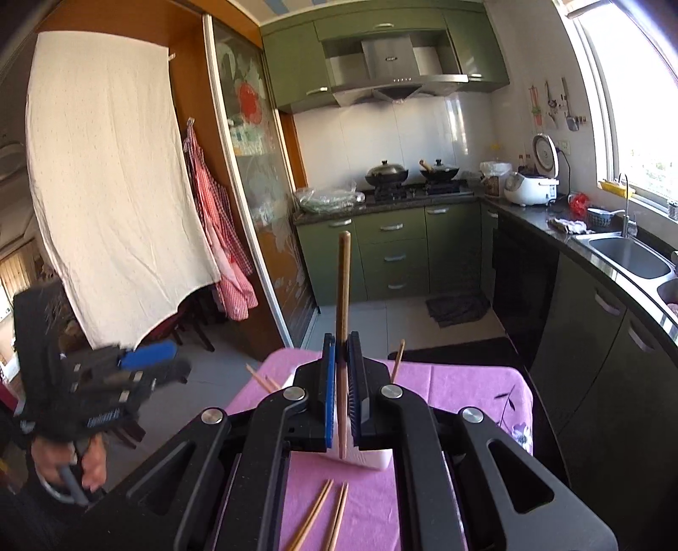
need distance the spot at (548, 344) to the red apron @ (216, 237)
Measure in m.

roughly 1.60 meters

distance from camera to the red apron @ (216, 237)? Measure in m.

roughly 1.16 meters

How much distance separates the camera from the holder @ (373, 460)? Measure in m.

roughly 0.30 meters

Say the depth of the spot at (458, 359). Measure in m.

roughly 1.35 meters

